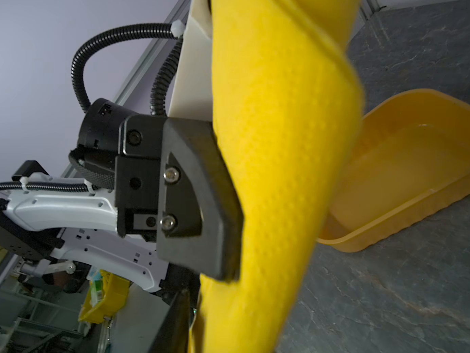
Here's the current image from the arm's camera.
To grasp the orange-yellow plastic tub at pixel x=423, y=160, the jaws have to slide right.
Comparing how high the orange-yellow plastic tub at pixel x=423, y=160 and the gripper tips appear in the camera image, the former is higher.
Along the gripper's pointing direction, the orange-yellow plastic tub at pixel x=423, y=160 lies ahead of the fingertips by 9.8 inches.
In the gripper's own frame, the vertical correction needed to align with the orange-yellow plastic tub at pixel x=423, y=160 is 2.1 inches down.
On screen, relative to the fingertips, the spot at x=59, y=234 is higher.
